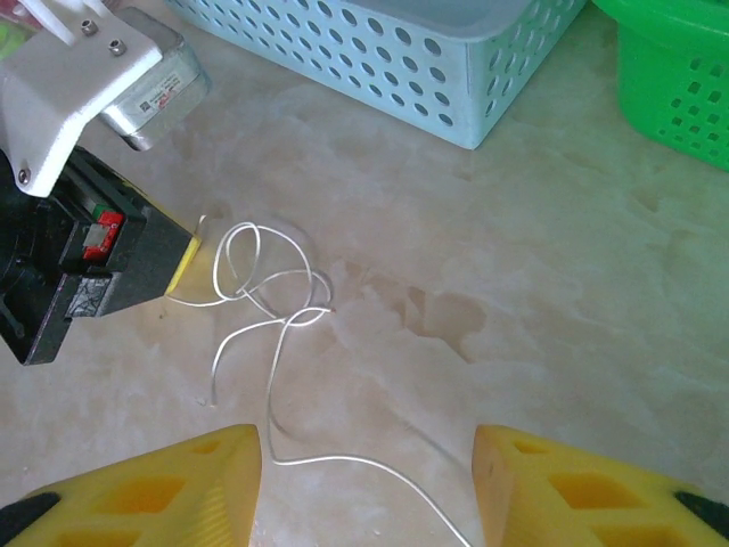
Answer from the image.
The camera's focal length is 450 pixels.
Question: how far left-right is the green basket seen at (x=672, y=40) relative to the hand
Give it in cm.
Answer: right: 9.1

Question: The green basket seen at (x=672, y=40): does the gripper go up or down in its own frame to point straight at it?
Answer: up

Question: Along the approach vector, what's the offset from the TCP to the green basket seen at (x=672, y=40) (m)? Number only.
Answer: 0.080

